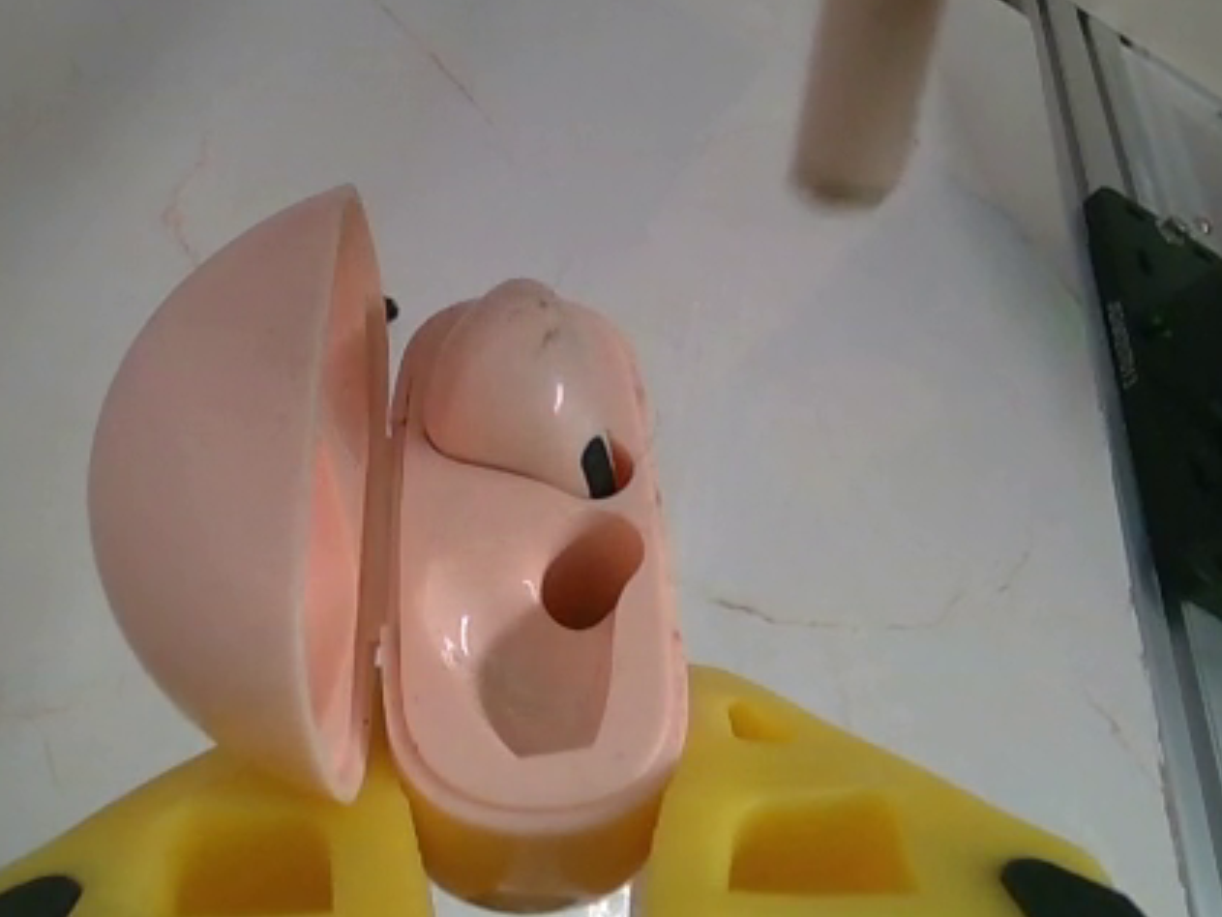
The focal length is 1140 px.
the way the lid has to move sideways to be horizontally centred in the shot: right.
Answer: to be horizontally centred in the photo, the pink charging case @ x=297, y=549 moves right.
